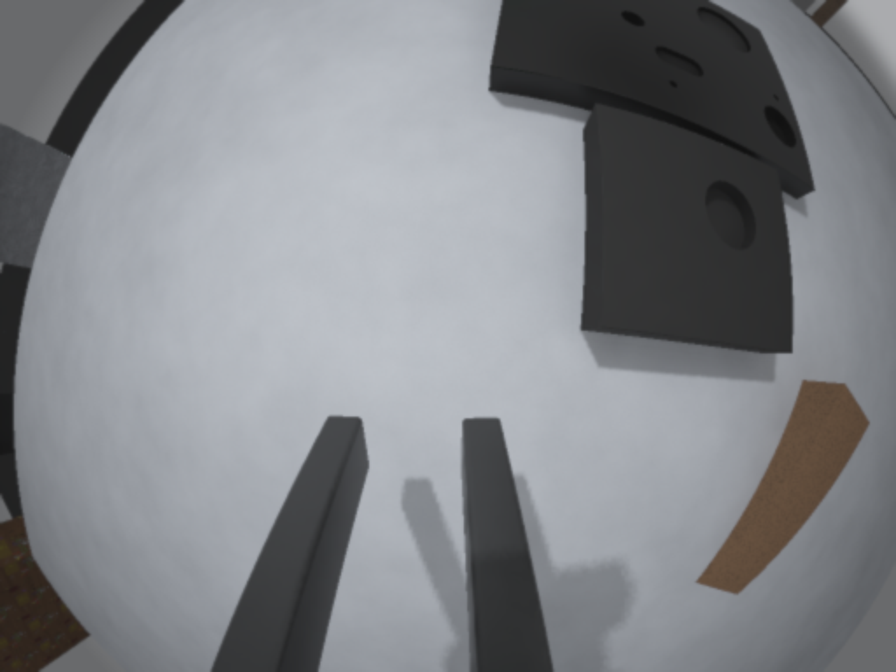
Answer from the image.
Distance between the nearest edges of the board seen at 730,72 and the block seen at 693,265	0.007 meters
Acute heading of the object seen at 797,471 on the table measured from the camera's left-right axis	60°
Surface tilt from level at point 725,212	0°
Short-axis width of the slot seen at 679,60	0.016 meters
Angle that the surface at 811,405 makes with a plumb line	0°
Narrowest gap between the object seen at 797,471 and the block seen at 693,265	0.045 meters
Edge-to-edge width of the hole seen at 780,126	0.030 meters
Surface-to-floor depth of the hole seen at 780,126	0.009 meters
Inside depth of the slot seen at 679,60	0.004 meters
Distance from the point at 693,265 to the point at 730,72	0.147 meters
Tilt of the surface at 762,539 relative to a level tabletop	14°
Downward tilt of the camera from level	86°
